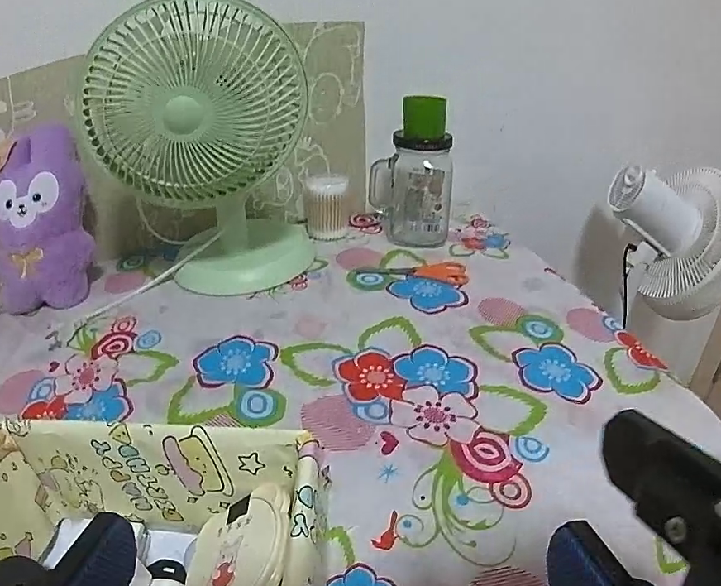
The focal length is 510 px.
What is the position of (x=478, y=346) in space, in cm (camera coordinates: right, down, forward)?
(10.8, 4.7, 45.7)

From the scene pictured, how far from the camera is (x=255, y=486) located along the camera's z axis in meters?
0.248

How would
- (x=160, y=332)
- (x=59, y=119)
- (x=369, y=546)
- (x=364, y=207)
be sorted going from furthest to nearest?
(x=364, y=207)
(x=59, y=119)
(x=160, y=332)
(x=369, y=546)

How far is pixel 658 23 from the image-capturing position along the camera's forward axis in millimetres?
731

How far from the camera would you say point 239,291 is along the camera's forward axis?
0.542 meters

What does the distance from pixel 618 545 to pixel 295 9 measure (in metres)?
0.654

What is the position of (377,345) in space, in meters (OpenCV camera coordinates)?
(0.015, 0.047, 0.459)

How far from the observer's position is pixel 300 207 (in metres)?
0.711

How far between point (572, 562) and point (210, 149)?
0.421 meters

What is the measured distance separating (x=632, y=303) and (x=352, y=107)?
0.584 metres

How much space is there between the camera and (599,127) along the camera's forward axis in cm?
80.7

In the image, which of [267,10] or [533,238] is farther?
[533,238]

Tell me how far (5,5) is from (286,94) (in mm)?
404

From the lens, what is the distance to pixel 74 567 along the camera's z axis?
0.076 metres

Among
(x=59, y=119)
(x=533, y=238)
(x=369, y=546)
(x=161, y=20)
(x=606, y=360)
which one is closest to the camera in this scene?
(x=369, y=546)

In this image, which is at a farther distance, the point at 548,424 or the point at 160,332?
the point at 160,332

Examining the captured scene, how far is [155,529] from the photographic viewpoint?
0.867 feet

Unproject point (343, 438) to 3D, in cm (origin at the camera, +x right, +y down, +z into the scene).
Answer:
(-1.2, 10.6, 36.1)

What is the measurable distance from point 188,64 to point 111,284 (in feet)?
1.013

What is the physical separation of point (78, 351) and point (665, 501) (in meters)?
0.514

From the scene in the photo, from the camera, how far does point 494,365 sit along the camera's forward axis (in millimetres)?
433

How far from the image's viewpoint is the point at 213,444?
0.238 metres
